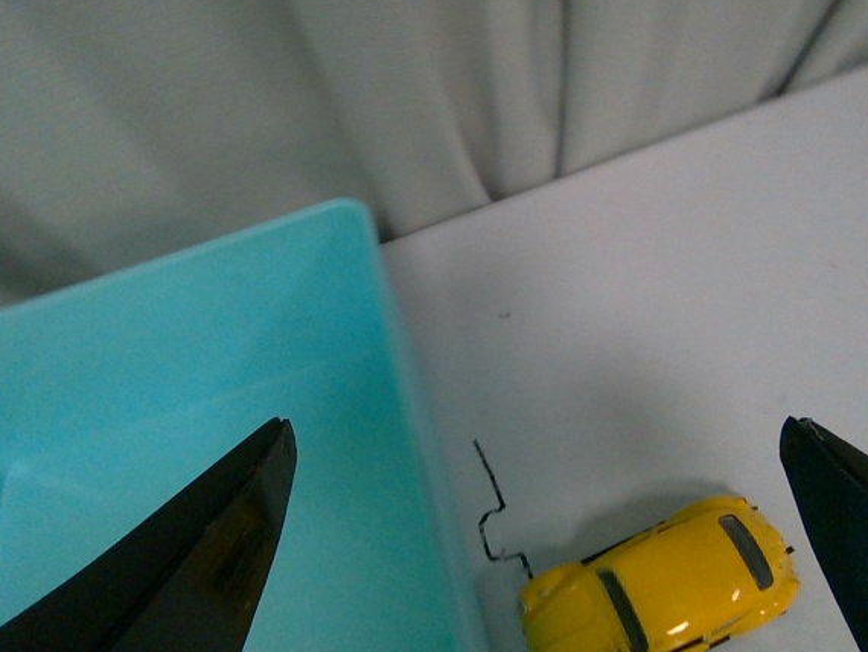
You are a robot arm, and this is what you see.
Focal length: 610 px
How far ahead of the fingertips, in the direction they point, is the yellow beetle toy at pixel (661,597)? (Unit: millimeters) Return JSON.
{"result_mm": 49}
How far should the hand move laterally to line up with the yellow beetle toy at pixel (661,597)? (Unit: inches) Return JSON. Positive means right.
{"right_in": 2.2}
